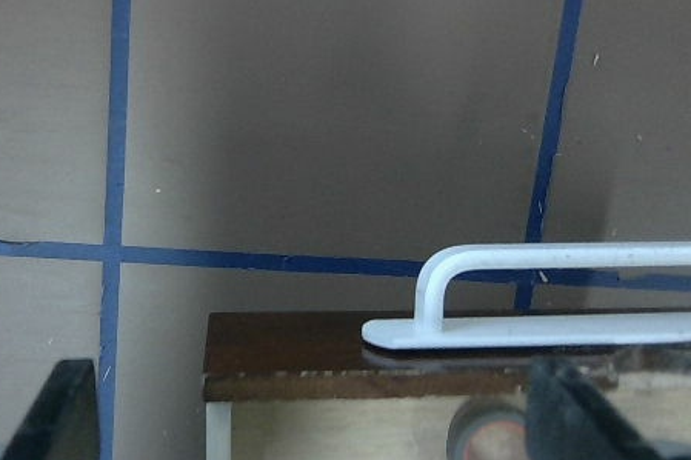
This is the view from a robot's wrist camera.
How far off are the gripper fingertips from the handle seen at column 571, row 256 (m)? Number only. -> 0.151
